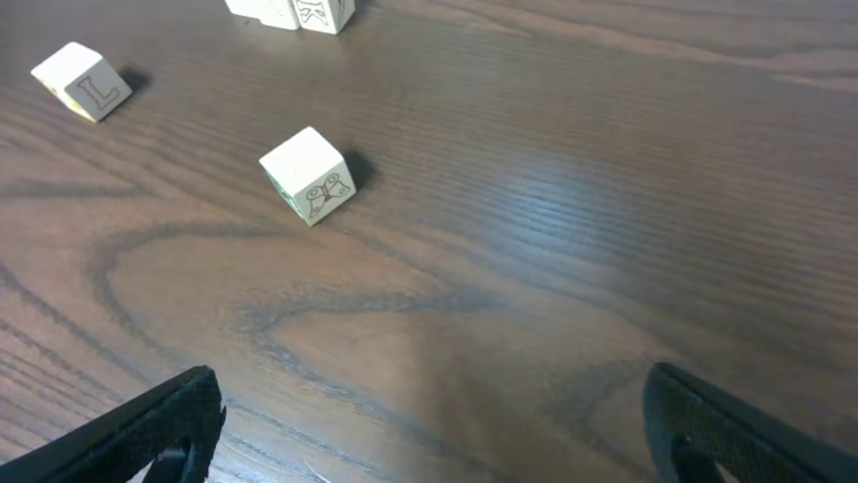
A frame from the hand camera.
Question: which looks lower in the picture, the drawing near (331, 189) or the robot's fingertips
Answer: the robot's fingertips

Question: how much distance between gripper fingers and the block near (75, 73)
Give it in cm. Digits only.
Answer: 28.4

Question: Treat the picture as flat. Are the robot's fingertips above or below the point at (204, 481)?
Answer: above

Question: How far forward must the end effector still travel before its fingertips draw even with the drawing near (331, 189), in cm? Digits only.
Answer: 13.1

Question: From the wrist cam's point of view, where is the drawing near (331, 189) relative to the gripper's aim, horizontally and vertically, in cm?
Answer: left: 4.6; up: 0.5

